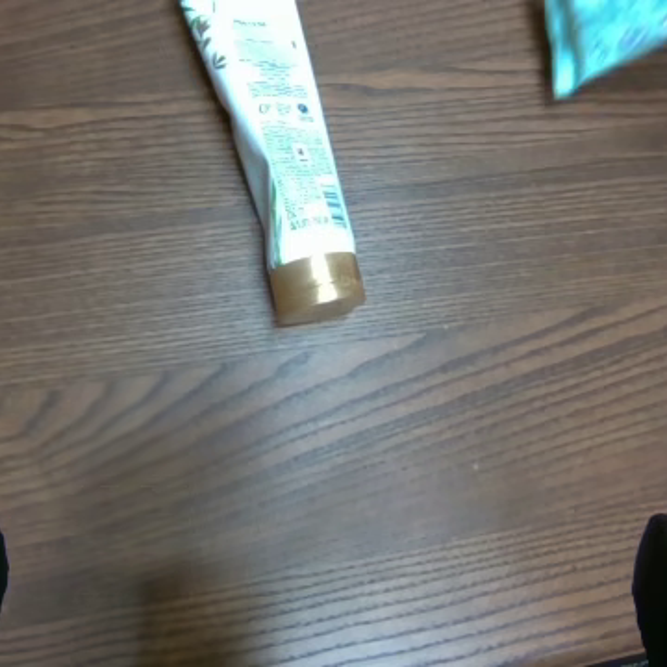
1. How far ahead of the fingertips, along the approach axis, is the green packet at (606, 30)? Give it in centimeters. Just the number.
31.8
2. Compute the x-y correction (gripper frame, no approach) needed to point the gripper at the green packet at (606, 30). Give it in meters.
0.172 to the right, 0.079 up
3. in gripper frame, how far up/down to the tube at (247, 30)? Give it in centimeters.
7.8 up
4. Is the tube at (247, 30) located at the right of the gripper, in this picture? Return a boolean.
false
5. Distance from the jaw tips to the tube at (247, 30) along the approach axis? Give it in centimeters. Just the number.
30.1
